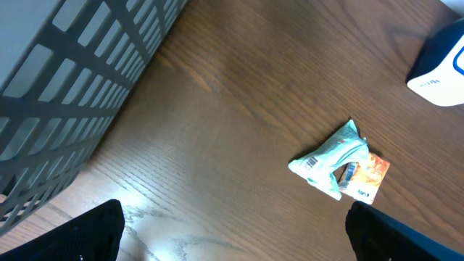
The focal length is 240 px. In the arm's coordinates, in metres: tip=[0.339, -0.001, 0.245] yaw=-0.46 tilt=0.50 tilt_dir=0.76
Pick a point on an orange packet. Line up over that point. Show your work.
Orange packet: pixel (361, 178)
Going straight down, the gripper lands at: (200, 155)
Gap right in the image ~ 0.242 m
Gap up in the image ~ -0.034 m
Image right, in the arm's axes = (cos(yaw), sin(yaw)) = (cos(-0.46), sin(-0.46)) = (0.896, -0.444)
Image up, in the arm's axes = (-sin(yaw), cos(yaw)) = (0.444, 0.896)
Move = gap right * image right + gap up * image up = 0.242 * (0.896, -0.444) + (-0.034) * (0.444, 0.896) = (0.202, -0.138) m
Target = tip + move = (0.339, -0.001) + (0.202, -0.138) = (0.541, -0.139) m
Length of the move = sqrt(0.202**2 + (-0.138)**2) = 0.245 m
Lined up before moving (within 0.02 m)? 0.245 >= 0.02, so no
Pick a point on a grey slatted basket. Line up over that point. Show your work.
Grey slatted basket: pixel (73, 77)
Going straight down, the gripper lands at: (200, 155)
Gap right in the image ~ -0.087 m
Gap up in the image ~ 0.066 m
Image right, in the arm's axes = (cos(yaw), sin(yaw)) = (cos(-0.46), sin(-0.46)) = (0.896, -0.444)
Image up, in the arm's axes = (-sin(yaw), cos(yaw)) = (0.444, 0.896)
Move = gap right * image right + gap up * image up = -0.087 * (0.896, -0.444) + 0.066 * (0.444, 0.896) = (-0.049, 0.098) m
Target = tip + move = (0.339, -0.001) + (-0.049, 0.098) = (0.290, 0.097) m
Length of the move = sqrt((-0.049)**2 + 0.098**2) = 0.110 m
Lined up before moving (within 0.02 m)? 0.110 >= 0.02, so no
